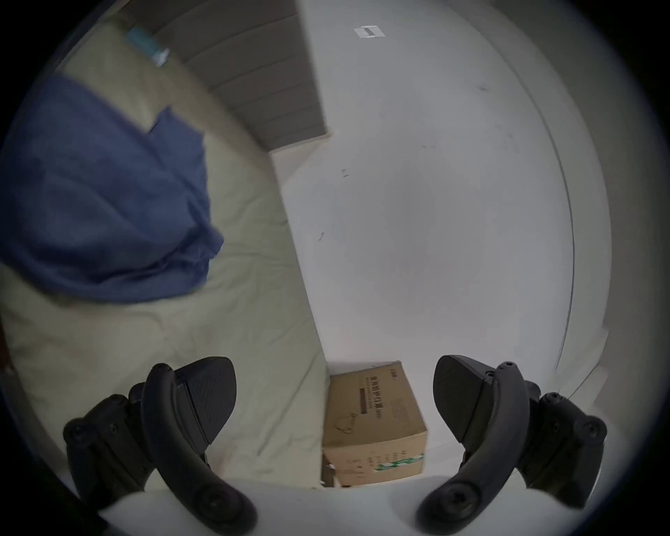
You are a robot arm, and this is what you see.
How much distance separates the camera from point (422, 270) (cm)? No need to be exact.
The camera sees point (422, 270) at a depth of 110 cm.

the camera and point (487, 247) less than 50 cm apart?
No

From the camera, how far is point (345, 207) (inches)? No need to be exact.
Looking through the camera, point (345, 207) is about 42 in away.

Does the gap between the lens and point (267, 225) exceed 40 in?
No

